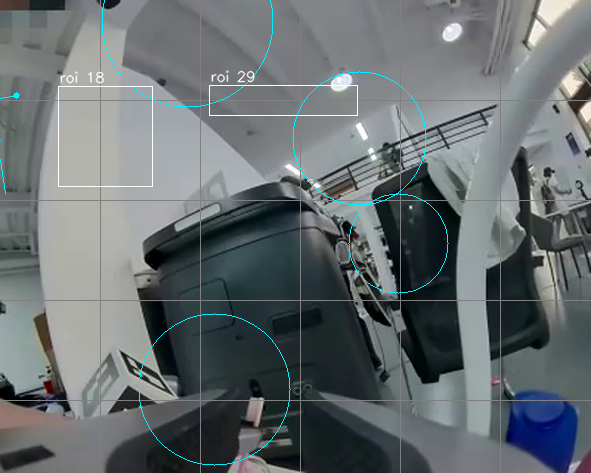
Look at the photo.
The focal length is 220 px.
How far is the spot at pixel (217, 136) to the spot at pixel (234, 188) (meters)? 0.88m
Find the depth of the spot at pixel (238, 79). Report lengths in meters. 4.38m
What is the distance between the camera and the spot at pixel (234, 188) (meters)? 2.82m
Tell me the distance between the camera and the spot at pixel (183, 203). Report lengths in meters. 2.01m
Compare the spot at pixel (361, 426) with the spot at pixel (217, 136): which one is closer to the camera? The spot at pixel (361, 426)
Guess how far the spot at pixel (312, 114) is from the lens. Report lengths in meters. 5.69m
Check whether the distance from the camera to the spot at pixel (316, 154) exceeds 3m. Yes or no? Yes
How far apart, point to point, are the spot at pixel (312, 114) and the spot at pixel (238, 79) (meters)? 2.08m
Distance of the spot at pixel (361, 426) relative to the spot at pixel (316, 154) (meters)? 6.95m
